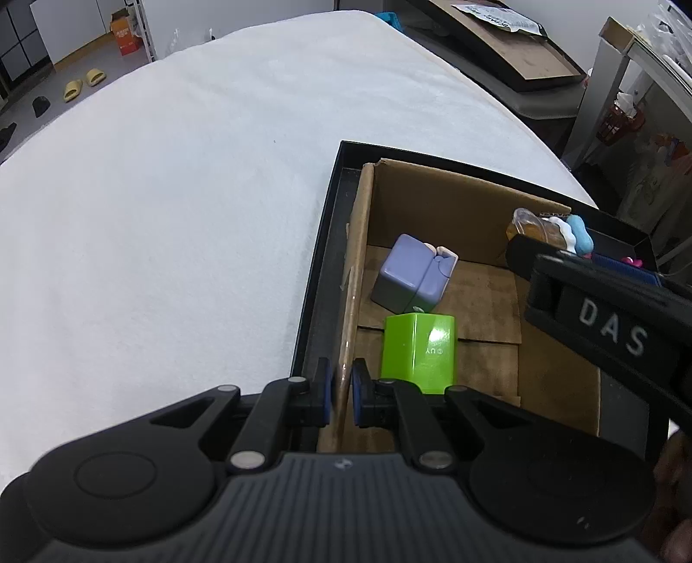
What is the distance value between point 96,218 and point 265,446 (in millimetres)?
328

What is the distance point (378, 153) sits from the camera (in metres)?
0.267

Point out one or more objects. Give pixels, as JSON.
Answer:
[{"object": "cardboard box", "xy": [361, 243]}]

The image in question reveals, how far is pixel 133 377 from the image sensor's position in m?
0.205

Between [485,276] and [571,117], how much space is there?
1.750 ft

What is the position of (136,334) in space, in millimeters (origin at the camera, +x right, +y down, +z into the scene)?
(-166, 37, 218)

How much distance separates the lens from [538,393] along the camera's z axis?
7.34 inches

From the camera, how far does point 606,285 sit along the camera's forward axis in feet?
0.209

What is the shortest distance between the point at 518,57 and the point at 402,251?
62.7 cm

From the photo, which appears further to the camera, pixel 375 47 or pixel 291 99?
pixel 375 47

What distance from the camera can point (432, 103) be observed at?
347 millimetres

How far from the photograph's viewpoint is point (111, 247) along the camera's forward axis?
246 millimetres

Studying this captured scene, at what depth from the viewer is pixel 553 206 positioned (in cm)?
17.4

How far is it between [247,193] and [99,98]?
0.396 m

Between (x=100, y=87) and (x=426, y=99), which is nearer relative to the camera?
(x=426, y=99)

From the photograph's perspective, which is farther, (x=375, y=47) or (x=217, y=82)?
(x=375, y=47)

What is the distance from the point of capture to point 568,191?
306 millimetres

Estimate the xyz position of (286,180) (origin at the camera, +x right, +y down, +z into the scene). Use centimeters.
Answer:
(-5.1, -10.0, 28.3)
